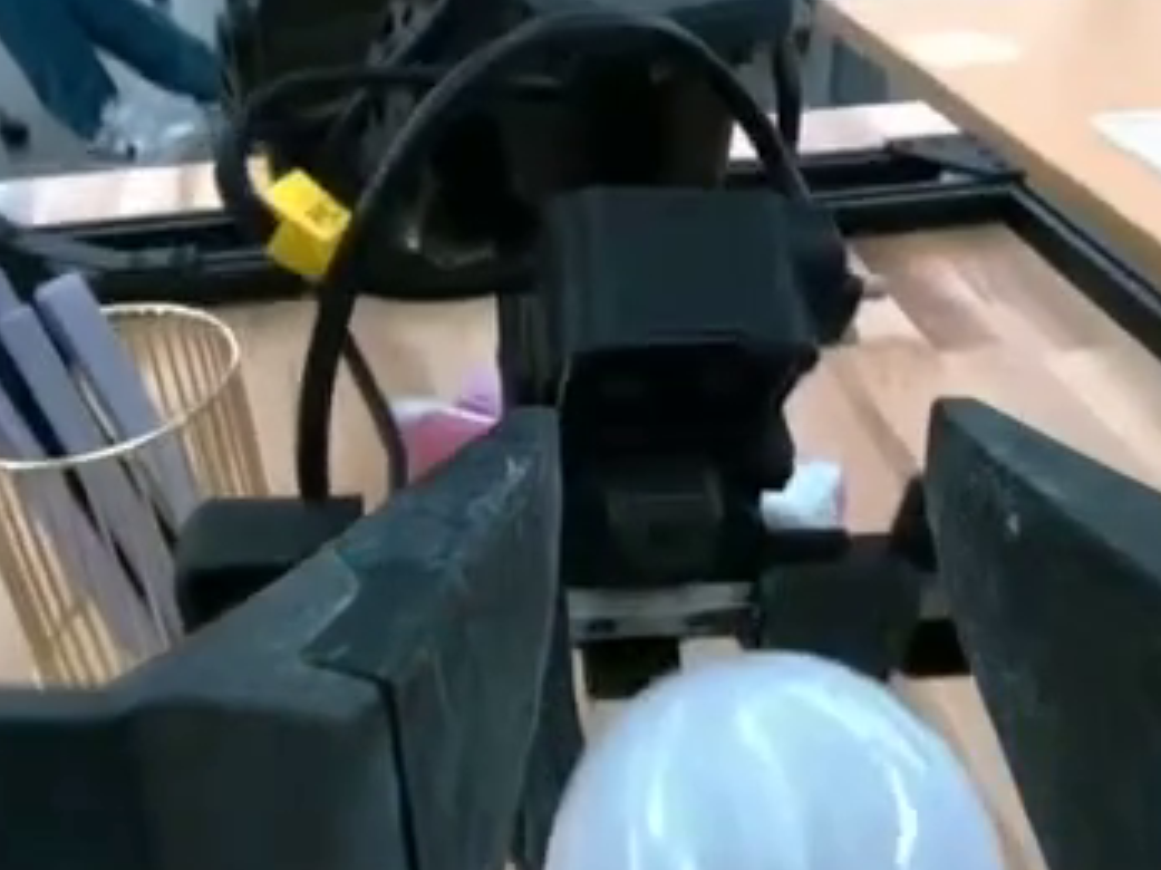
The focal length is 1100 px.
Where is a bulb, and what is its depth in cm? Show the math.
Position in the image: (764, 777)
Opposite edges: (577, 771), (965, 771)
Size in pixels = 965 − 577 = 388 px
Actual size ≈ 4.9 cm
Depth = focal length × actual size ÷ size in pixels = 1100 × 4.9 ÷ 388 = 13.9 cm
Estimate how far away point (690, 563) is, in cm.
21.5
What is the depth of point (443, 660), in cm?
6.7
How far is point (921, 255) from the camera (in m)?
0.574
